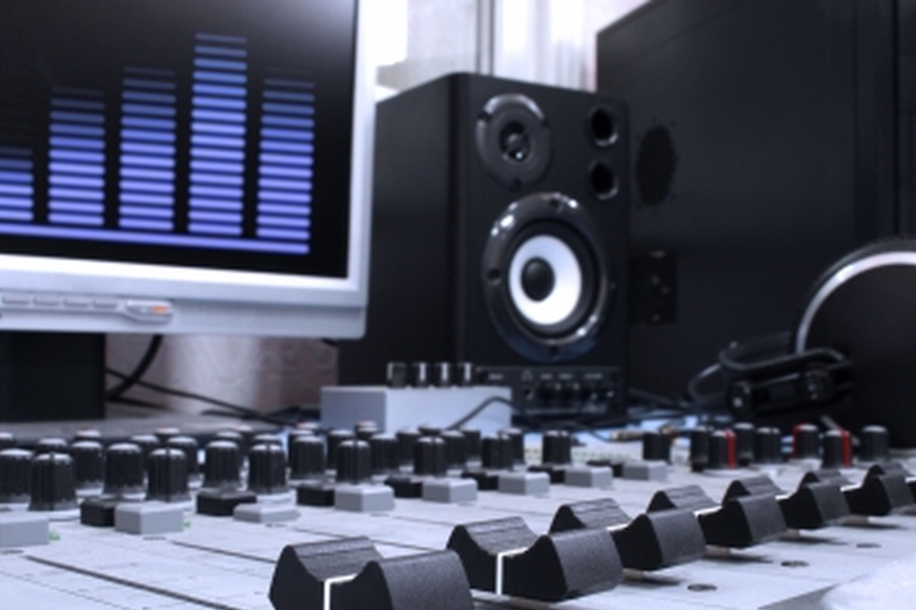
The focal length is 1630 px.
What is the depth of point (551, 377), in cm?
113.6
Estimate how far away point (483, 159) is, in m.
1.132
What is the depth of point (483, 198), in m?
1.131
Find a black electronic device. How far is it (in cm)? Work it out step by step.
Location: (502, 240)
Edges: (481, 76), (528, 411)
Size in the image = √((528 - 481)² + (411 - 76)²) = 338 px
Physical size ≈ 24.0 cm
Distance = focal length · physical size / size in the image = 1630 · 24.0 / 338 = 115.7 cm
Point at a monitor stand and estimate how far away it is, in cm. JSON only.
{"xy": [35, 398], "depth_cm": 96.2}
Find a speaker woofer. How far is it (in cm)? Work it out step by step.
Location: (546, 279)
Edges: (538, 195), (556, 359)
Size in the image = √((556 - 538)² + (359 - 195)²) = 165 px
Physical size ≈ 11.8 cm
Distance = focal length · physical size / size in the image = 1630 · 11.8 / 165 = 116.6 cm
